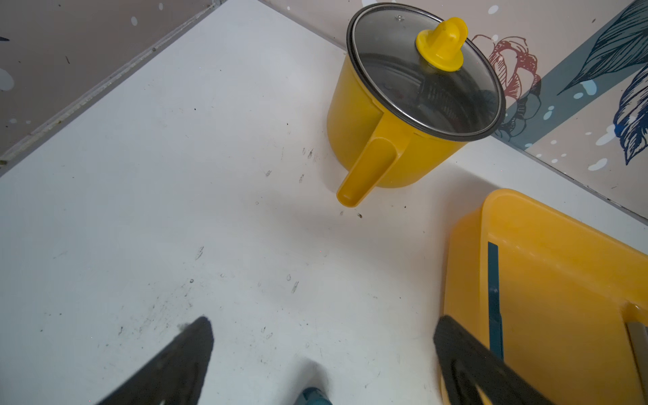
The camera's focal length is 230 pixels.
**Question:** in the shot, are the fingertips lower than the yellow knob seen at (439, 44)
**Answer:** yes

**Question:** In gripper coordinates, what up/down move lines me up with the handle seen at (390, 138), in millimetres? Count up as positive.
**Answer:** 45

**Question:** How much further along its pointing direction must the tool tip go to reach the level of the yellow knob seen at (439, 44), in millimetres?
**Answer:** 171

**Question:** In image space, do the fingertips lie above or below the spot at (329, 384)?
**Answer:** above

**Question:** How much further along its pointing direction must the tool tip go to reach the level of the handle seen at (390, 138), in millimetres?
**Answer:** 120

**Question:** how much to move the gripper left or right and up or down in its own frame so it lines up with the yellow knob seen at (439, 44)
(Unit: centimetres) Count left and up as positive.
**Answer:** -10.2, 11.0

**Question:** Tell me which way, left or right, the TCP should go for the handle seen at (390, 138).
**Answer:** right

